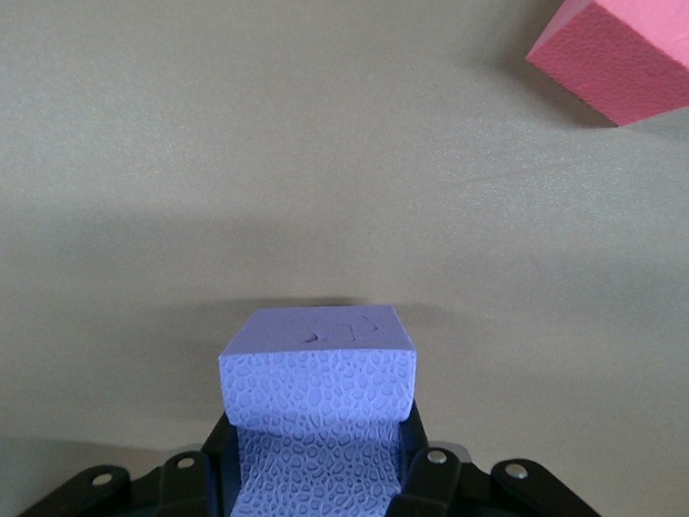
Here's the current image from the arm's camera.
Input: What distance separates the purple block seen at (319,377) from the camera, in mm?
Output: 136 millimeters
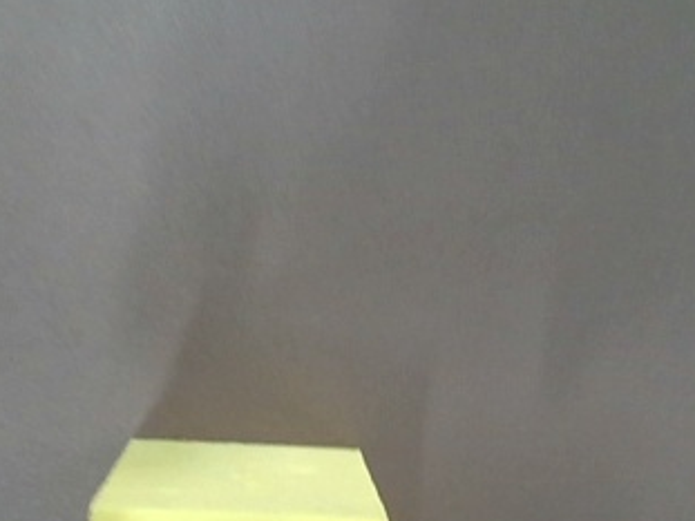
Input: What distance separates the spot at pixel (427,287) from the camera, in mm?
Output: 235 millimeters
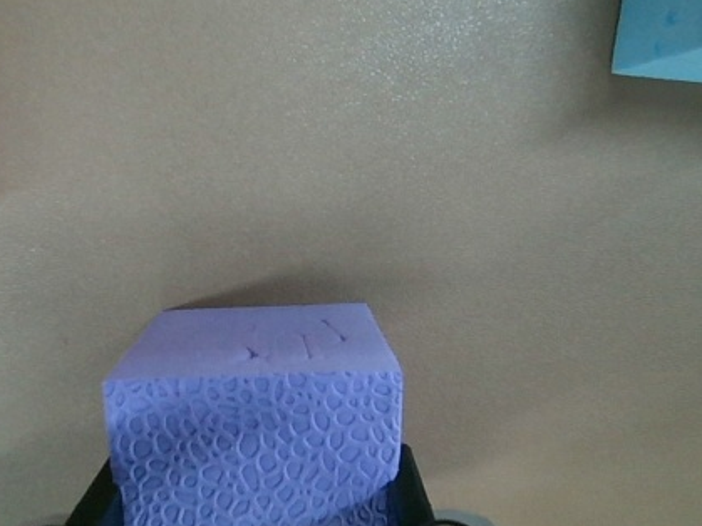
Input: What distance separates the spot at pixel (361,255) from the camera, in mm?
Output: 188 millimeters
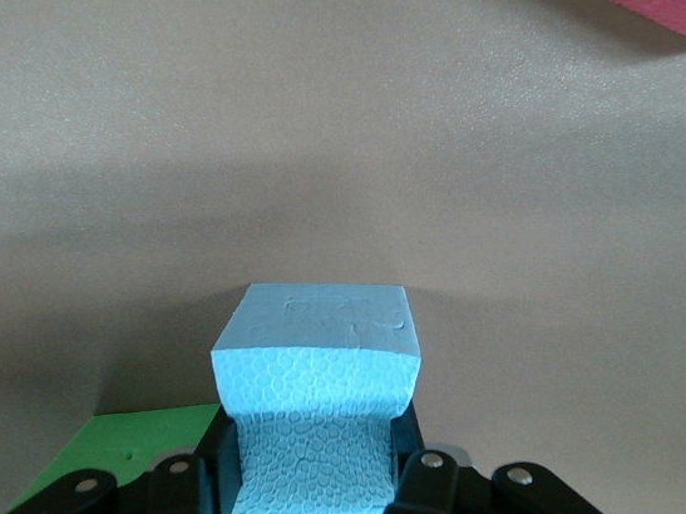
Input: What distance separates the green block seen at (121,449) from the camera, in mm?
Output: 180 millimeters
